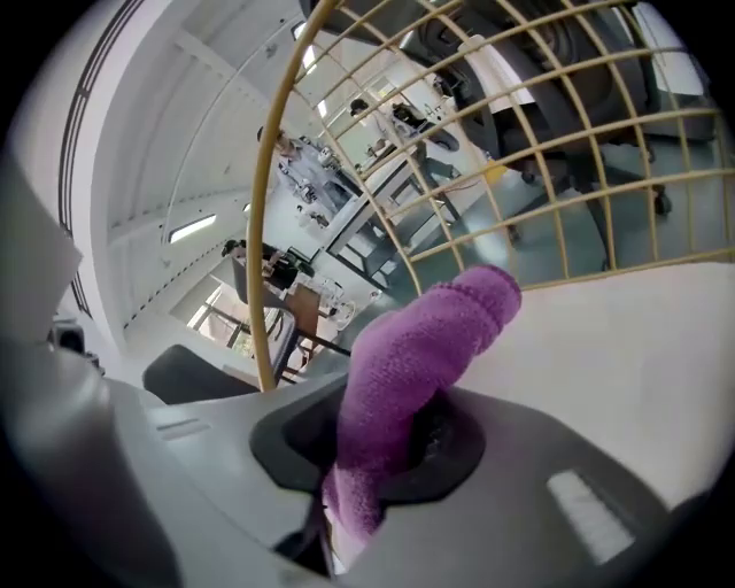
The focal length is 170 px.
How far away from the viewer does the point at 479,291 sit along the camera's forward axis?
0.213 ft

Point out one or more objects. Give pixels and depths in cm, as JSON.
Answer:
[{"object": "purple cloth", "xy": [427, 343], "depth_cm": 6.1}]

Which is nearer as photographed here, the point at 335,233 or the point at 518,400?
the point at 518,400

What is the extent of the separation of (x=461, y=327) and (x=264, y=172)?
0.562 ft

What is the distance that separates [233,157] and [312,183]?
9.320ft

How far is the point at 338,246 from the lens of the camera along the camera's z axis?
89.1cm

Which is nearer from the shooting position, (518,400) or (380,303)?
(518,400)

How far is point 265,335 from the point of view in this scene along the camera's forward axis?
0.429 ft

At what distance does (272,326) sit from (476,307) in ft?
4.34

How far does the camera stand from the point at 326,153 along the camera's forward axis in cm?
87.5

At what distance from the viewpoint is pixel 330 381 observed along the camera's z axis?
9.0 centimetres

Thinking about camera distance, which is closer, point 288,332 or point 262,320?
point 262,320

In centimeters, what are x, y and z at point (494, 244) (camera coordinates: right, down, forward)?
(51.2, -19.9, 61.7)

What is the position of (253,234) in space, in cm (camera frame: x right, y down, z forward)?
(-9.6, -4.6, 12.1)

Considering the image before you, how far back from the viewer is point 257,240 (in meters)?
0.12

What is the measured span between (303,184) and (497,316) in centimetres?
131.6

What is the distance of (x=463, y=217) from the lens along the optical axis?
0.86 metres

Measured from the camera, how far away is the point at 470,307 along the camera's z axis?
2.42 inches
